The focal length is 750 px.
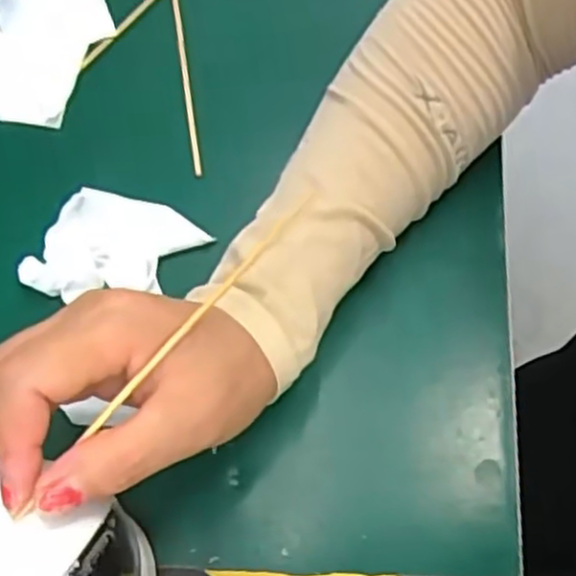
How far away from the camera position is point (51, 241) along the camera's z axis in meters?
0.354

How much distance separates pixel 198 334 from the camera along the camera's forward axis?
250 millimetres

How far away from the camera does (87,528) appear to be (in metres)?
0.231

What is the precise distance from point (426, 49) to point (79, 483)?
22.4 centimetres

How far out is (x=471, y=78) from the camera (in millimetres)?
331

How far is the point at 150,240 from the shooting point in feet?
1.156

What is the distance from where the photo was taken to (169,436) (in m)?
0.234

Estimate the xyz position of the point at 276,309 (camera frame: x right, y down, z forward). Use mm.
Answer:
(-4, 9, 283)

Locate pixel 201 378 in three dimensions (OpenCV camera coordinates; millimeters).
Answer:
(-28, 30, 246)

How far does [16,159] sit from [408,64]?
7.78 inches

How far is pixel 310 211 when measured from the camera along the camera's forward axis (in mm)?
301

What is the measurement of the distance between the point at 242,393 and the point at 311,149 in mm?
116

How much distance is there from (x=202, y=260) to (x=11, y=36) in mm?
164

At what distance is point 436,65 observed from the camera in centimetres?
32.9

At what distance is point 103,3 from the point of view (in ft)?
1.411

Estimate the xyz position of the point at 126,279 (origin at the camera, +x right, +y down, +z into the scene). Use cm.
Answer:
(-7.1, -0.2, 33.7)

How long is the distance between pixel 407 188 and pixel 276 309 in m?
0.082
